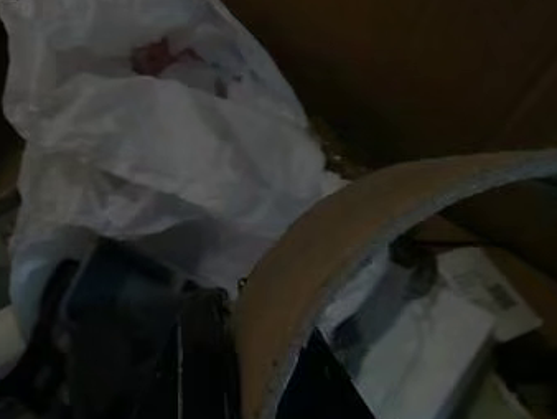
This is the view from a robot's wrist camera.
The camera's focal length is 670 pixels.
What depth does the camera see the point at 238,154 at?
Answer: 11.9 in.
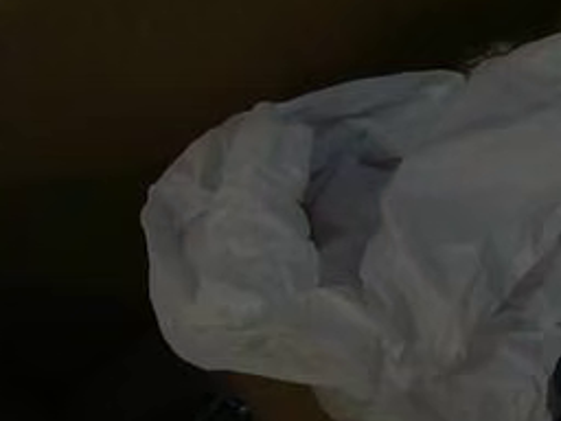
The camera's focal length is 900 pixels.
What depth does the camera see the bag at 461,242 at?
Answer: 9.9 in.
